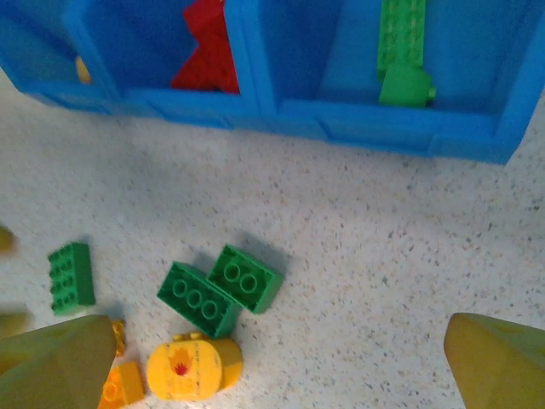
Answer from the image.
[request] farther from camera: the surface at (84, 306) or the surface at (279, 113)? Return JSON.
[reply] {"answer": "surface at (84, 306)"}
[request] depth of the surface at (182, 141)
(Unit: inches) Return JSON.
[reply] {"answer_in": 13}
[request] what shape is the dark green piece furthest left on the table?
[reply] rectangular, with round studs
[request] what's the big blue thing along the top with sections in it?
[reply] it's a plastic tray with compartments, with some toy bricks inside.
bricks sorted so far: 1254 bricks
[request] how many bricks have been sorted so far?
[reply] 1254 bricks
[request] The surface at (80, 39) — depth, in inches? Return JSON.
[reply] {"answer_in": 10}
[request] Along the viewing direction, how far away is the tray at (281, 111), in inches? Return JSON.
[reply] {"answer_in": 9}
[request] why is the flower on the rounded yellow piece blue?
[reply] it's not blue, the flower is red
